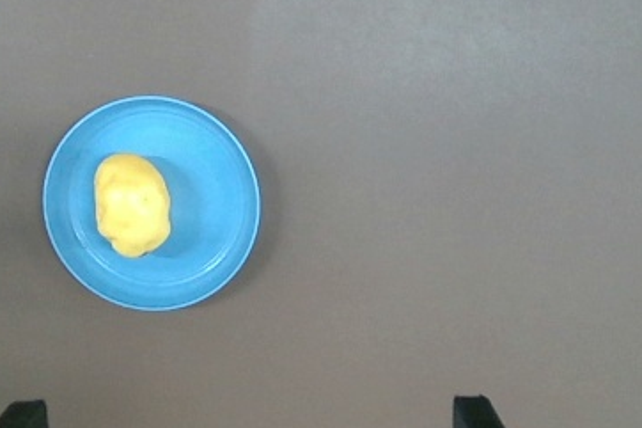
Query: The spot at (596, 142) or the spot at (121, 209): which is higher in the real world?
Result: The spot at (121, 209) is higher.
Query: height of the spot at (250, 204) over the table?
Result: Its height is 0.018 metres.
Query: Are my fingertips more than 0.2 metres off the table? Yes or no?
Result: Yes
